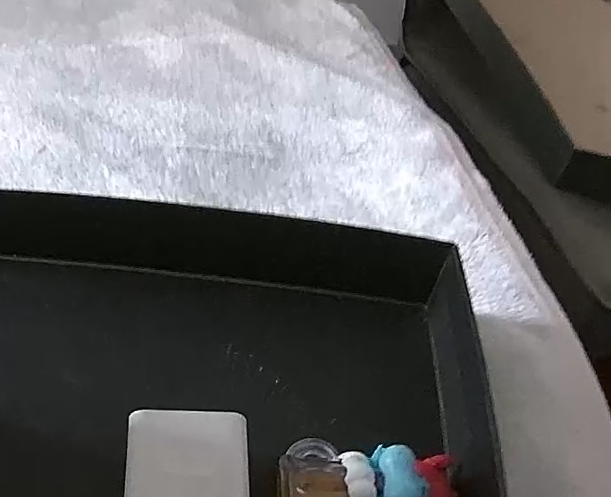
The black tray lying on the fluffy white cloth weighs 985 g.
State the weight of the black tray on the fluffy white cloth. 985 g
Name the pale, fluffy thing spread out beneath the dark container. a white plush blanket or towel
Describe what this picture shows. A black tray on a fluffy white cloth holds a white rounded block and a clear-topped brown item beside small white, blue and red objects, with part of another dark-sided box at the upper right.
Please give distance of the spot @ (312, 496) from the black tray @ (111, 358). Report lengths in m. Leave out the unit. 0.087
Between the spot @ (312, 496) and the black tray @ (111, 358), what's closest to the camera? spot @ (312, 496)
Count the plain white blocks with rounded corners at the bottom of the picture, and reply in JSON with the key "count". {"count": 1}
